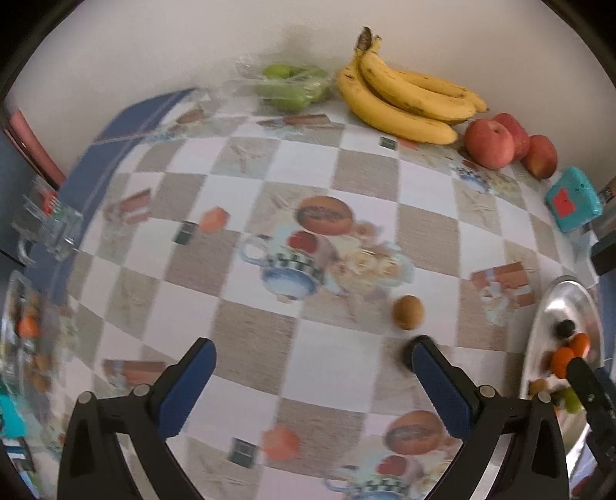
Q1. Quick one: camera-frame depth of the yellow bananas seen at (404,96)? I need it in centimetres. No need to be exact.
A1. The yellow bananas seen at (404,96) sits about 20 cm away.

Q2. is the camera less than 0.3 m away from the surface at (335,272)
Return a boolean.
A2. True

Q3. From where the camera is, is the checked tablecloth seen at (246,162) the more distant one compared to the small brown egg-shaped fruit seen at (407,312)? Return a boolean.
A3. True

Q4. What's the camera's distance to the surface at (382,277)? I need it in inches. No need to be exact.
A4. Somewhere near 7 in.

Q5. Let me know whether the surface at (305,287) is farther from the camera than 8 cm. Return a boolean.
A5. True

